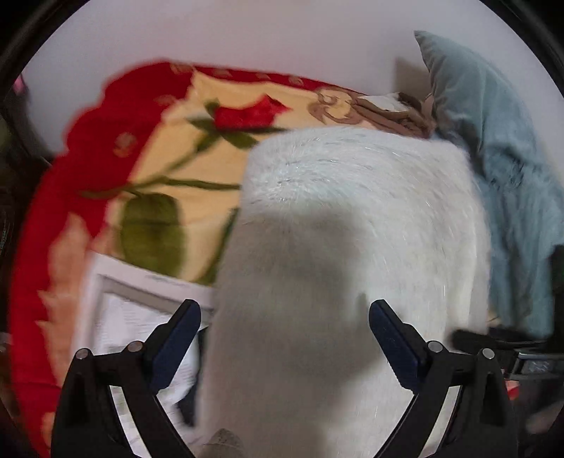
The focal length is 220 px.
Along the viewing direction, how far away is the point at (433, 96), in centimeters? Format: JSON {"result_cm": 33.8}
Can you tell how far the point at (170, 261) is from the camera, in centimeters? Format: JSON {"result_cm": 27.5}
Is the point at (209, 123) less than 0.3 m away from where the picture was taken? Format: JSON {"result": false}
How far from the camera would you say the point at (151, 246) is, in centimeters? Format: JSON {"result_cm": 27.5}
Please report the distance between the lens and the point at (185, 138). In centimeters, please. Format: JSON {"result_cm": 36.3}
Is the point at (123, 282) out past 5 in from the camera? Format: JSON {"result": true}
